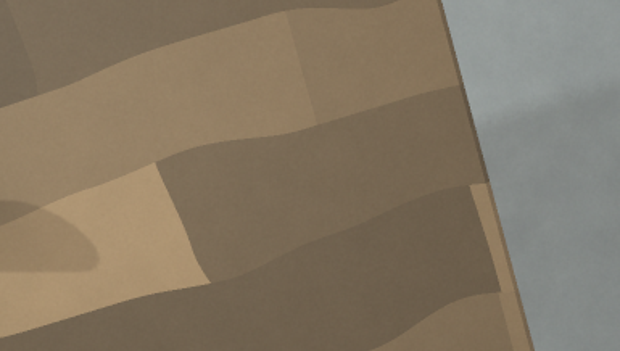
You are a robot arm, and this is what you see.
The picture puts the spot at <223, 131> at a depth of 235 mm.
When the spot at <603, 263> and the spot at <285, 147> are compared by camera distance, the farther is the spot at <603, 263>.
From where the picture was taken, the spot at <39, 306> is about 238 mm away.
The estimated distance from the spot at <549, 78> to the spot at <223, 131> is 980 mm.
